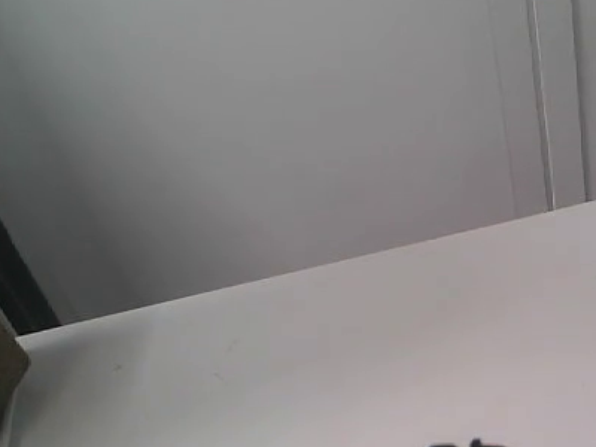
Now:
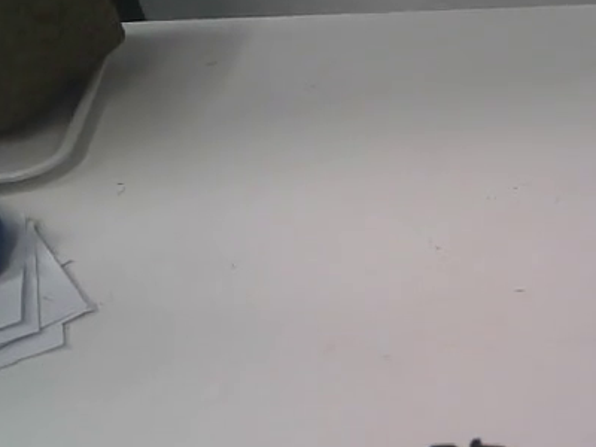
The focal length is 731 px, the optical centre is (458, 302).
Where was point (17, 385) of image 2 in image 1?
out of view
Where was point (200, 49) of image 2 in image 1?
[105, 355]
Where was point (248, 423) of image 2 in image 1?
out of view
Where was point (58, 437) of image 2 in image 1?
out of view
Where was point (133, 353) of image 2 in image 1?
out of view
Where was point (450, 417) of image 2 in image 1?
out of view
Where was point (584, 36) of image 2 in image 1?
[450, 273]
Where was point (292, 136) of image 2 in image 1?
[206, 437]
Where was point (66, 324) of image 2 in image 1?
out of view
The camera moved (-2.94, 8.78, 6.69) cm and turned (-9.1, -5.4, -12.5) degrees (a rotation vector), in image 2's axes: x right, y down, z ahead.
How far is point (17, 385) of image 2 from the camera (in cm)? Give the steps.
Same point in image 1: out of view, so can't triangulate
Depth by eye: about 33.4 cm
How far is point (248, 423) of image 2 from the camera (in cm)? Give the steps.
Same point in image 1: out of view, so can't triangulate
Depth by eye: about 31.0 cm
